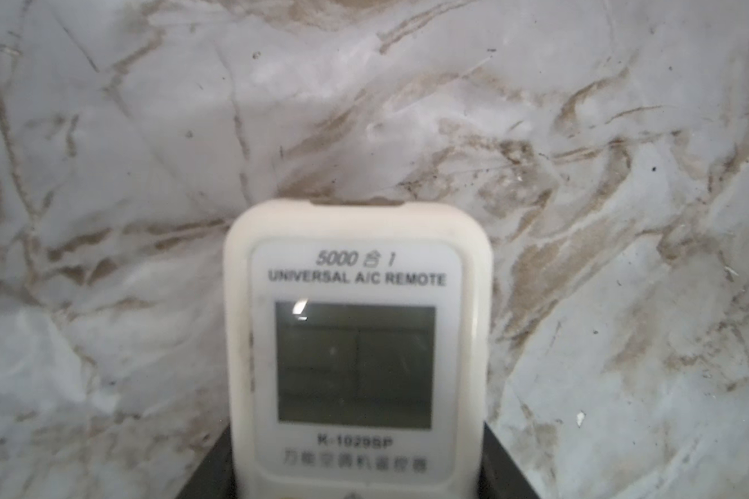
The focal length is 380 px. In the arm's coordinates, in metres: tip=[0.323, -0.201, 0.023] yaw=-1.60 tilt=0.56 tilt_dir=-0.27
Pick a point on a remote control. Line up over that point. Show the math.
Remote control: at (358, 334)
Where the gripper would land: (347, 440)
Error right in the picture ≈ -0.002 m
Error up in the picture ≈ 0.030 m
Picture right, in the arm's axes = (cos(yaw), sin(yaw)) = (cos(-1.60), sin(-1.60)) = (-0.029, -1.000)
Picture up, in the arm's axes = (-sin(yaw), cos(yaw)) = (1.000, -0.029)
Move = error right · picture right + error up · picture up = -0.002 · (-0.029, -1.000) + 0.030 · (1.000, -0.029) = (0.030, 0.001) m
New position = tip + move = (0.323, -0.201) + (0.030, 0.001) = (0.353, -0.200) m
Length of the move = √(0.030² + 0.001²) = 0.030 m
Already lined up (within 0.02 m)? 0.030 ≥ 0.02, so no
